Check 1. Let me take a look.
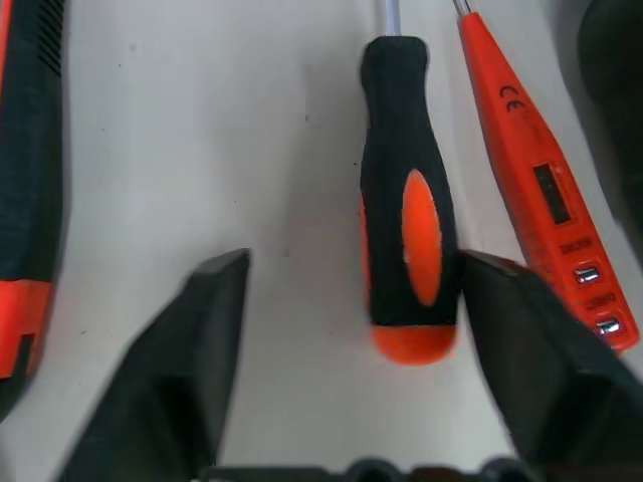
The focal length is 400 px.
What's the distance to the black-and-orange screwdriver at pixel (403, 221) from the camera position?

about 9.0 cm

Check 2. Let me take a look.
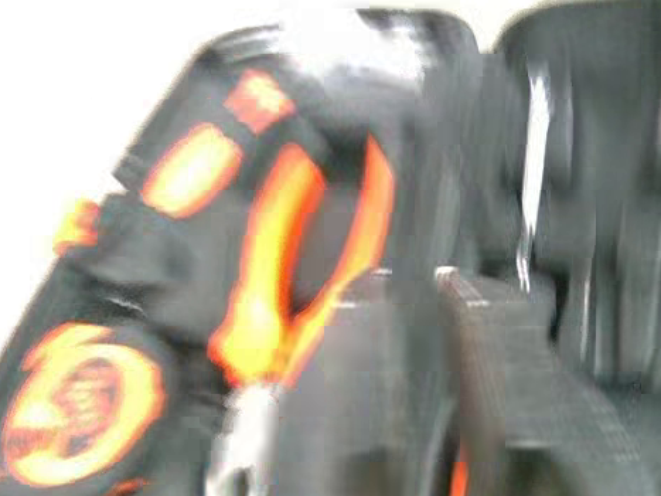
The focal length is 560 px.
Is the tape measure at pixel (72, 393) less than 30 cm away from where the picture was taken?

yep

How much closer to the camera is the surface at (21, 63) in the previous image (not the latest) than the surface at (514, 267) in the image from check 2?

6.3 cm

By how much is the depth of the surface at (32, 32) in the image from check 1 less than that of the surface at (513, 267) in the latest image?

6.0 cm

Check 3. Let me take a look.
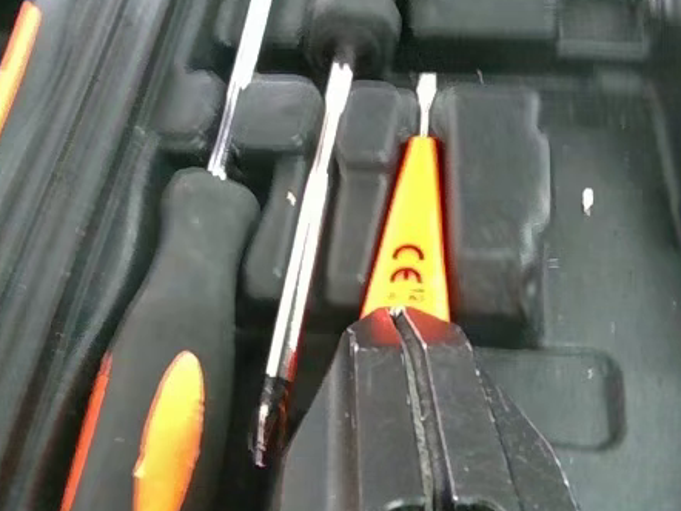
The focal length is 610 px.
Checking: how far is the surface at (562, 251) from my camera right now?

about 12.8 cm

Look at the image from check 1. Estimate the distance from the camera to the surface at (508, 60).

about 12.6 cm

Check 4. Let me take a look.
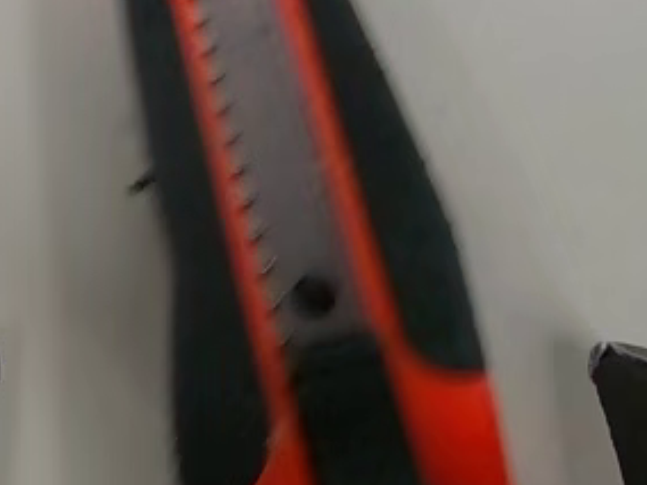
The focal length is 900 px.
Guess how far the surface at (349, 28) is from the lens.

about 11.6 cm

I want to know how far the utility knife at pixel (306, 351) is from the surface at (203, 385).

about 1.2 cm

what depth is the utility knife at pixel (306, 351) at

about 9.4 cm

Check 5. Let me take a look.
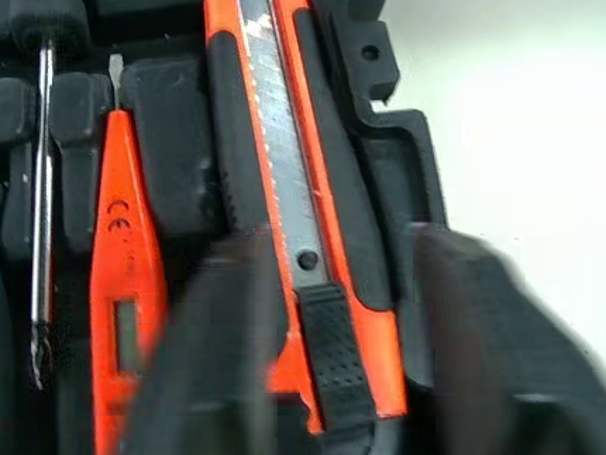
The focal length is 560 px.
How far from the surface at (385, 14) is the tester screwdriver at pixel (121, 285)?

about 12.6 cm

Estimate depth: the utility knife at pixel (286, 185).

about 13.8 cm

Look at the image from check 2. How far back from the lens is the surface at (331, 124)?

about 21.1 cm

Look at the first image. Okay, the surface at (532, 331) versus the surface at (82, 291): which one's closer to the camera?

the surface at (532, 331)

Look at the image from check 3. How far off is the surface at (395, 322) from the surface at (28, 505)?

about 7.3 cm

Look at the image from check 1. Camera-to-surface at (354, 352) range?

about 10.4 cm

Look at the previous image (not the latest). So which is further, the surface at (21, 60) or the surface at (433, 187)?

the surface at (21, 60)

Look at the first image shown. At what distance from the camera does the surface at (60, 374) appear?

about 10.2 cm

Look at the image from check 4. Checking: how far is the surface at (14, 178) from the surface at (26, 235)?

about 0.9 cm

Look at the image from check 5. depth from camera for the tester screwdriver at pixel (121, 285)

about 13.3 cm

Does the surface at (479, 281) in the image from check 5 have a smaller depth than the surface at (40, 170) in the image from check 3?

yep

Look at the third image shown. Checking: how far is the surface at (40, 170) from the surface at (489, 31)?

about 10.4 cm

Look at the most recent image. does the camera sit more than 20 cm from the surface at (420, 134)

nope

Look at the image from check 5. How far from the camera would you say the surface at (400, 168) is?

about 14.2 cm

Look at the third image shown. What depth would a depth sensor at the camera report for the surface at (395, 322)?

about 12.3 cm

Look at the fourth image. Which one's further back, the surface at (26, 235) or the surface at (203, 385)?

the surface at (26, 235)

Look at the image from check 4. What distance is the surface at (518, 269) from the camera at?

about 11.5 cm

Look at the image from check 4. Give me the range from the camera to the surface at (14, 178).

about 12.2 cm

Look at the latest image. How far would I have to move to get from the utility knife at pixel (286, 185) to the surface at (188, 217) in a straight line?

about 2.7 cm

